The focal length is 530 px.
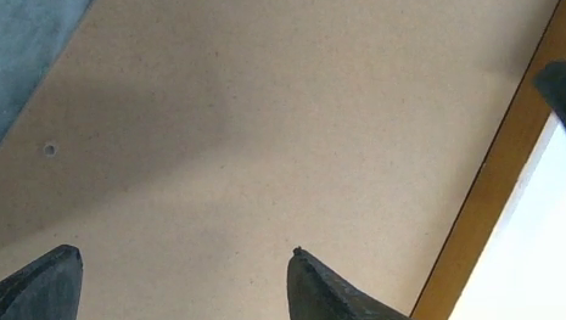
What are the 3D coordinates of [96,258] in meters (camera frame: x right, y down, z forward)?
(-0.064, 0.034, 0.172)

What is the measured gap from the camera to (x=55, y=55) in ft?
0.471

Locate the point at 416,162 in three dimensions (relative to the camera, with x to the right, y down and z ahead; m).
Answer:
(0.064, 0.002, 0.269)

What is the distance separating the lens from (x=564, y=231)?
1.336ft

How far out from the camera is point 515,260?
0.376 m

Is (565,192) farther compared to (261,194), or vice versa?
(565,192)

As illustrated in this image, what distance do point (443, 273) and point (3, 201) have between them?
247 millimetres

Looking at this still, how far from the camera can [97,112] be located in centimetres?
15.5

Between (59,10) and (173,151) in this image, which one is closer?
(59,10)

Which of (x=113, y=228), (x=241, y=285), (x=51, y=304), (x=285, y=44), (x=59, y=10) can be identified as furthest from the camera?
(x=241, y=285)

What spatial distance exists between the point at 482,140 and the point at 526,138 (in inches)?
0.82

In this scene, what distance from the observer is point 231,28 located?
176 mm

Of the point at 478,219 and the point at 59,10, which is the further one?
the point at 478,219

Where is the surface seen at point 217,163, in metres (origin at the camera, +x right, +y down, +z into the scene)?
(-0.024, 0.001, 0.191)

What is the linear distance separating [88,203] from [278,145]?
7.7cm

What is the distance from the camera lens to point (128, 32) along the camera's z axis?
153 millimetres

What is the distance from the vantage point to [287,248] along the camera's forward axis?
233 millimetres

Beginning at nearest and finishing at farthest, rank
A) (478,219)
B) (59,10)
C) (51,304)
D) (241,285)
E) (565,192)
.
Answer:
1. (51,304)
2. (59,10)
3. (241,285)
4. (478,219)
5. (565,192)

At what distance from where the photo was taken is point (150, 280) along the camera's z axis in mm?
190

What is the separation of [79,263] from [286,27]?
0.108 metres

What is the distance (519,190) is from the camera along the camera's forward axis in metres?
0.301

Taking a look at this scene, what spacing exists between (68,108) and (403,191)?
0.175 metres

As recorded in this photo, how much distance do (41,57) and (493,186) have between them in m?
0.247
